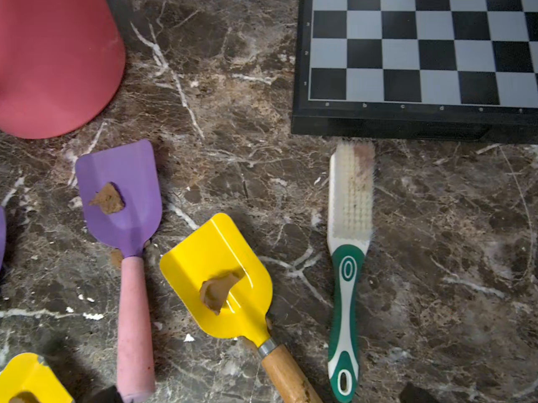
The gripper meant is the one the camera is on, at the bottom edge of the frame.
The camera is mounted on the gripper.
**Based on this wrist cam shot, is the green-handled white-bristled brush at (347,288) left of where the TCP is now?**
nope

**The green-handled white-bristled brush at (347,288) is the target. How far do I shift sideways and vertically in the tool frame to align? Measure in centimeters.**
right 7.0cm, then down 4.2cm

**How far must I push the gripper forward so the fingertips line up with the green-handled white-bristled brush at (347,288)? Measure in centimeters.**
about 12.2cm

